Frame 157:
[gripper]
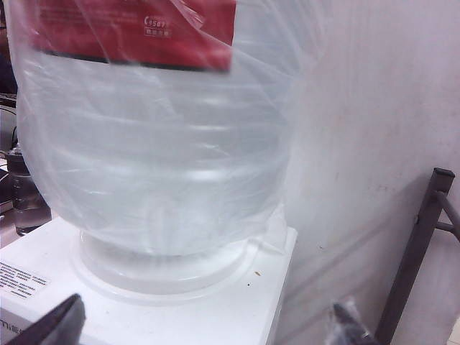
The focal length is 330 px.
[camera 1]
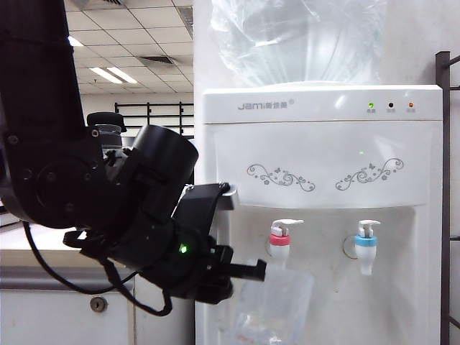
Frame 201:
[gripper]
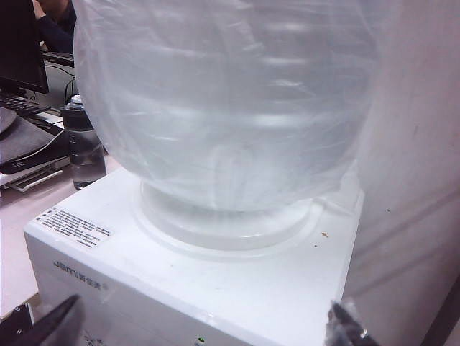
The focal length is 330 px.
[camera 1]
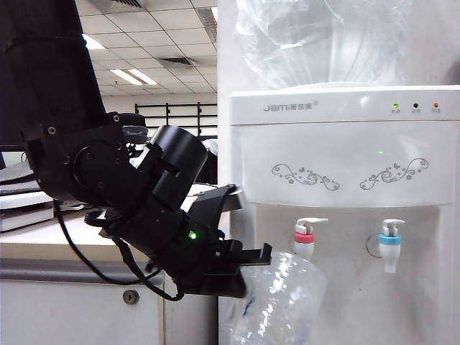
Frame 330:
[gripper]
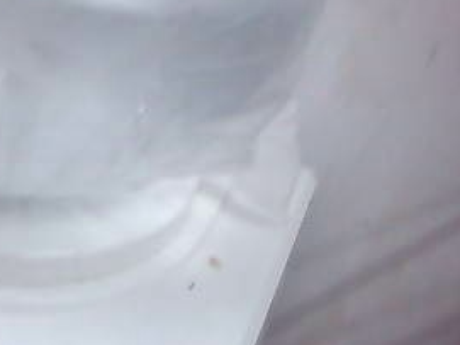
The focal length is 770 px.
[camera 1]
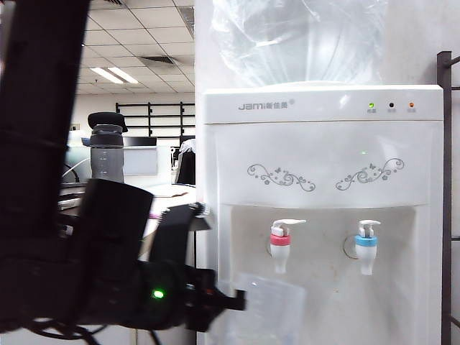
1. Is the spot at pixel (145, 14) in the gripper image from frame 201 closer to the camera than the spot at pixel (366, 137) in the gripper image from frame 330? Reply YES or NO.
YES
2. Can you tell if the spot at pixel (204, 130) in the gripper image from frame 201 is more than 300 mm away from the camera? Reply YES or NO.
NO
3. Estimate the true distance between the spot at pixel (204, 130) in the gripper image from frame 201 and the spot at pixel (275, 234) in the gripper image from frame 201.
146 mm
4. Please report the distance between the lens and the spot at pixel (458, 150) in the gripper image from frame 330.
452 mm
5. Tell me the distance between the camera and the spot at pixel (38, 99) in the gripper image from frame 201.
1013 mm
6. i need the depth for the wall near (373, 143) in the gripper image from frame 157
414 mm
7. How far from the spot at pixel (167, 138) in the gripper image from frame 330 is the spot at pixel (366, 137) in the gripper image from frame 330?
220 mm
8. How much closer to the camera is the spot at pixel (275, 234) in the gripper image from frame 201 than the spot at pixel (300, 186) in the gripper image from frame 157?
144 mm
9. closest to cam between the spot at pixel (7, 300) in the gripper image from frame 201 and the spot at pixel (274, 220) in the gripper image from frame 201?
the spot at pixel (274, 220) in the gripper image from frame 201
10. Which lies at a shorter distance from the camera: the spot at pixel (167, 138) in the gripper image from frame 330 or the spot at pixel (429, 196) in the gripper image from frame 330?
the spot at pixel (167, 138) in the gripper image from frame 330
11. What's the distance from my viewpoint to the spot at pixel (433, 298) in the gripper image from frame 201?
475 mm
